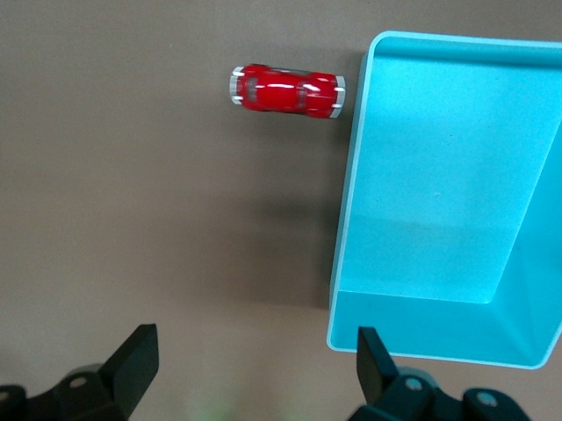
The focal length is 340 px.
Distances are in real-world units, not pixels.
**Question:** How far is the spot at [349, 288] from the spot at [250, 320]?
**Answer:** 0.153 m

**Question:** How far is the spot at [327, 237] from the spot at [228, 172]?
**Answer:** 0.149 m

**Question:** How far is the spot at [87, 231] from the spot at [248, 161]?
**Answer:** 0.245 m

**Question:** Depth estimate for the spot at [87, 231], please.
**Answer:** 0.455 m

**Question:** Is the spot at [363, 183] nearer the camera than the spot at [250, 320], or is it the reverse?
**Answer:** the spot at [363, 183]

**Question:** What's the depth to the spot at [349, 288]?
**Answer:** 0.466 m

